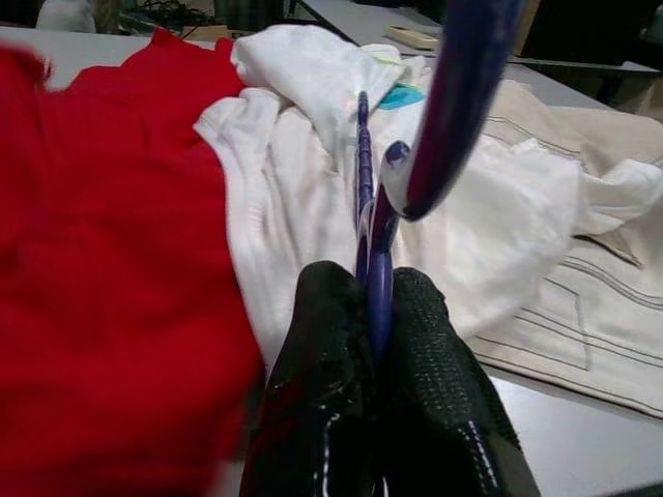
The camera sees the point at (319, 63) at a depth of 28 cm.
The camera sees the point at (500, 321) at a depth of 19 cm.
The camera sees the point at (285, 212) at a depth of 18 cm.
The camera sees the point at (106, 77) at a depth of 34 cm.
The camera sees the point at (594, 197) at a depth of 26 cm.
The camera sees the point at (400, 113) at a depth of 26 cm.
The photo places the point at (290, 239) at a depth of 17 cm.
